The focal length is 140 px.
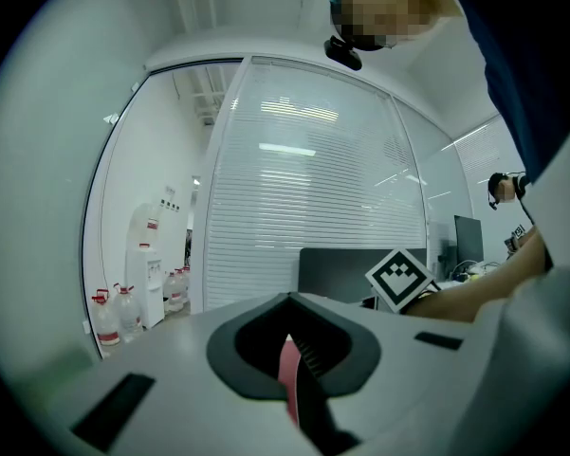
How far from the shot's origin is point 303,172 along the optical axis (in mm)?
626

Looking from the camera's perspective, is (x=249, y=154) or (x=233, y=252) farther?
(x=249, y=154)

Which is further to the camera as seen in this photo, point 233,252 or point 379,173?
point 379,173

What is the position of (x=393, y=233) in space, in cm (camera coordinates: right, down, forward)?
(58.8, 3.4, 66.9)

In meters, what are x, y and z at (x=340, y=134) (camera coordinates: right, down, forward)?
(0.310, -0.529, 0.686)

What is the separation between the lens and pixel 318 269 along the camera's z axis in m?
0.544

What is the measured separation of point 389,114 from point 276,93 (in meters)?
0.913

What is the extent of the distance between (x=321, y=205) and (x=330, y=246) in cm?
18.7

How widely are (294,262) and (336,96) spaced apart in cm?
110.0

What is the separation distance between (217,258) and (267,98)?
0.895 meters

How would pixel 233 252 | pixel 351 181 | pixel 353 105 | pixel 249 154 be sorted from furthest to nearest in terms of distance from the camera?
pixel 353 105
pixel 351 181
pixel 249 154
pixel 233 252

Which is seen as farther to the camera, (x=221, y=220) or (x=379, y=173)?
(x=379, y=173)

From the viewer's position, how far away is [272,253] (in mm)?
571

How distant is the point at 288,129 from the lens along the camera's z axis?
25.19 inches

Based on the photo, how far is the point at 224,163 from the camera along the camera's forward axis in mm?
573

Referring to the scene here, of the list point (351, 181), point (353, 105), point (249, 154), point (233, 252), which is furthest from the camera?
point (353, 105)

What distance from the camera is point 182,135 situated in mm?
1752

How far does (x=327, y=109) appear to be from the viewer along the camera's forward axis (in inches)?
27.49

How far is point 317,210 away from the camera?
0.618 meters

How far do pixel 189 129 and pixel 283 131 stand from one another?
2408 mm

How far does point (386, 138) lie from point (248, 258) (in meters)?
1.123

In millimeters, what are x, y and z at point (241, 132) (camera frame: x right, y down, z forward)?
(-213, -467, 600)

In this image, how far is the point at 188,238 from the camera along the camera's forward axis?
2.436 metres
